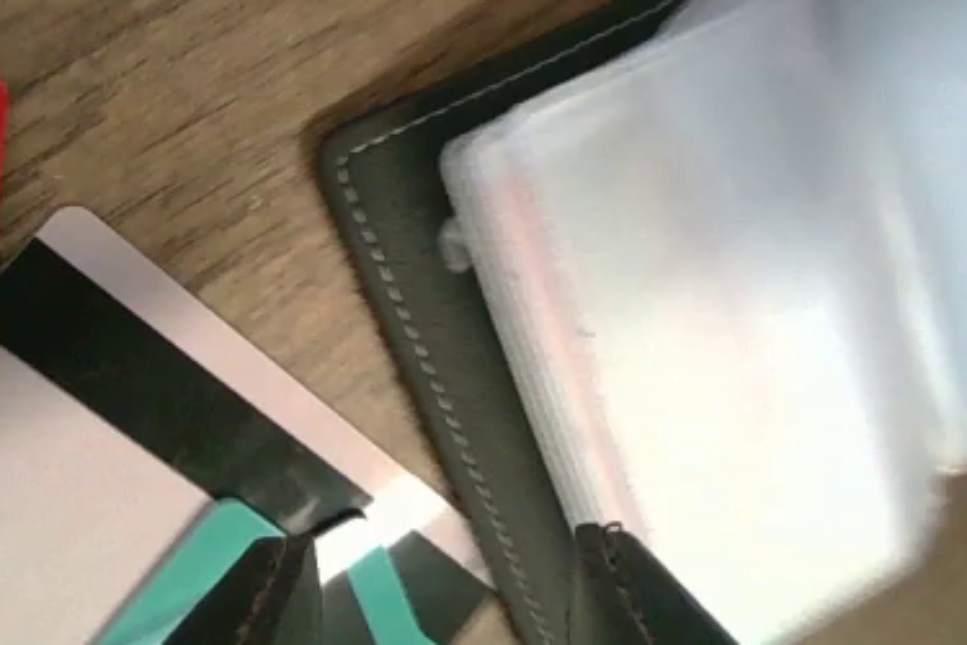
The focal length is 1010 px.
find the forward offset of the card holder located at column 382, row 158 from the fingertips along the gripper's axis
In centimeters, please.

around 5.2 centimeters

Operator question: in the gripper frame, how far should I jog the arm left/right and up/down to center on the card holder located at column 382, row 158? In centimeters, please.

left by 0.8 centimeters and up by 2.4 centimeters

